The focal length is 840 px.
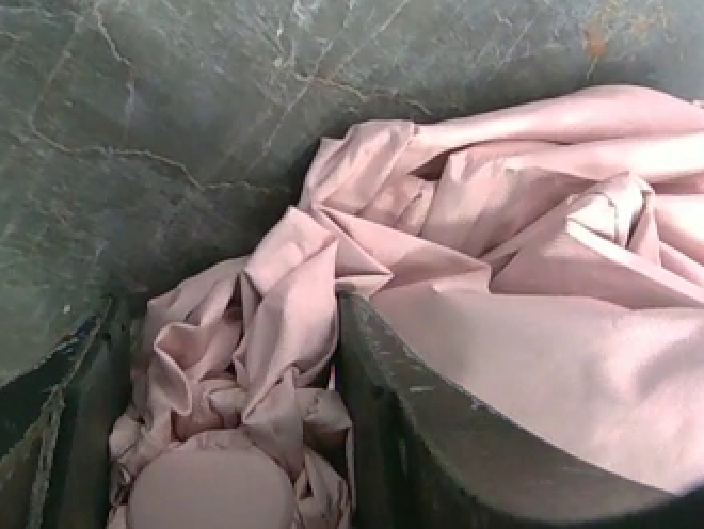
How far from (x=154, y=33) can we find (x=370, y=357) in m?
0.053

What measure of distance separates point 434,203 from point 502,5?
4.0cm

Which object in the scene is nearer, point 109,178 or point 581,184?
point 109,178

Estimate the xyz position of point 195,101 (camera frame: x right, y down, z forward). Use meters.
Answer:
(-0.024, -0.025, 0.124)

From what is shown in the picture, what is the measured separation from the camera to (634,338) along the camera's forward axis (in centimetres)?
14.8

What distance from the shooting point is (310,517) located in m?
0.116

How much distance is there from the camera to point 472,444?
0.285ft

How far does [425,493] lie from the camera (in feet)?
0.253

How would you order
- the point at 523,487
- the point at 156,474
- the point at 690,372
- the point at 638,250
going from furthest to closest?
the point at 638,250
the point at 690,372
the point at 156,474
the point at 523,487

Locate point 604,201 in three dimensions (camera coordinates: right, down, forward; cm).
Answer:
(4.9, -1.3, 17.0)

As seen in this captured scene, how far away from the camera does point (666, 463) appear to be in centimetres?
13.8

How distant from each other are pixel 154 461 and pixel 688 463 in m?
0.082

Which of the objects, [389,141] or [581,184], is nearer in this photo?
[389,141]

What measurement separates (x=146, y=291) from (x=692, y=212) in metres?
0.117

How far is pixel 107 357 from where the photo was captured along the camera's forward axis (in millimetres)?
113

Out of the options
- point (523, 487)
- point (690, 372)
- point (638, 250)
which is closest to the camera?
point (523, 487)

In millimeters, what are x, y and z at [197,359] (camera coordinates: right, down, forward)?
(-25, 15, 131)

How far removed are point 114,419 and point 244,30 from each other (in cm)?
5.9

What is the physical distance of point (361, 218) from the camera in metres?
0.162

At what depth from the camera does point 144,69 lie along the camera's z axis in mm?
113

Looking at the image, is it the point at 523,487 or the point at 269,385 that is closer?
the point at 523,487

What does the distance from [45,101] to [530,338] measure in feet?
0.293

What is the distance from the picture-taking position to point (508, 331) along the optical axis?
5.92 inches
